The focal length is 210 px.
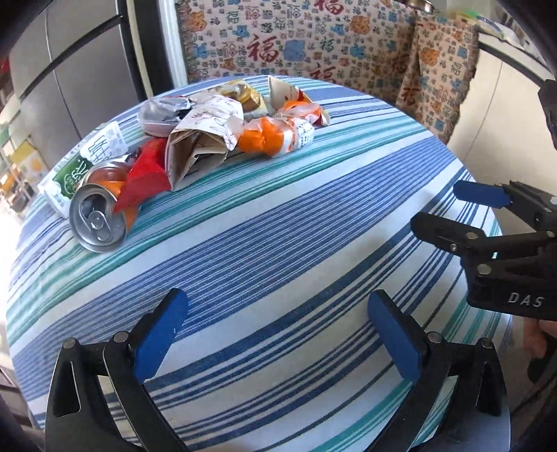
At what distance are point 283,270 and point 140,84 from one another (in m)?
0.873

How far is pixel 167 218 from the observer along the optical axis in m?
0.145

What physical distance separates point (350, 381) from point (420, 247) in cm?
10.0

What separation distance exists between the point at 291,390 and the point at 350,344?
1.48 inches

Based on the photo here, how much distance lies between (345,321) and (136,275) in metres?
0.129

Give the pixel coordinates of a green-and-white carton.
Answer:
(83, 167)

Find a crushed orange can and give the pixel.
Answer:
(99, 216)

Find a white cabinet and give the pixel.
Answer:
(494, 115)

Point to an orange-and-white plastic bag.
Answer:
(278, 137)

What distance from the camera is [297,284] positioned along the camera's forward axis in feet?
0.381

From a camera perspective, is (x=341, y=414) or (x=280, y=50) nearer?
(x=341, y=414)

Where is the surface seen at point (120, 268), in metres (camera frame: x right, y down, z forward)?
(-0.107, 0.024, 0.121)

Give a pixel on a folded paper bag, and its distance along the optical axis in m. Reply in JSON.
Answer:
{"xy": [202, 138], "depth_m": 0.142}

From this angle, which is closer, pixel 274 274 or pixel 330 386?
pixel 330 386

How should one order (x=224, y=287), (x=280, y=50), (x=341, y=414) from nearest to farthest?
1. (x=341, y=414)
2. (x=224, y=287)
3. (x=280, y=50)

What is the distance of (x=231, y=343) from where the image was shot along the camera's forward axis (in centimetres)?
9.8

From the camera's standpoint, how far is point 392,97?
0.754 meters

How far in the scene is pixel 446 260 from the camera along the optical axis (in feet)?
0.393

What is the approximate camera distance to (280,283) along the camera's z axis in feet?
0.383

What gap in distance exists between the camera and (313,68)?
0.651 metres

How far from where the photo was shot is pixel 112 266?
0.122 meters

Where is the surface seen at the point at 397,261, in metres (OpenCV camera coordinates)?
(0.079, 0.018, 0.122)

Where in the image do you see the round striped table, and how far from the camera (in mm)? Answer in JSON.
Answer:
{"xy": [278, 243], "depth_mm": 132}
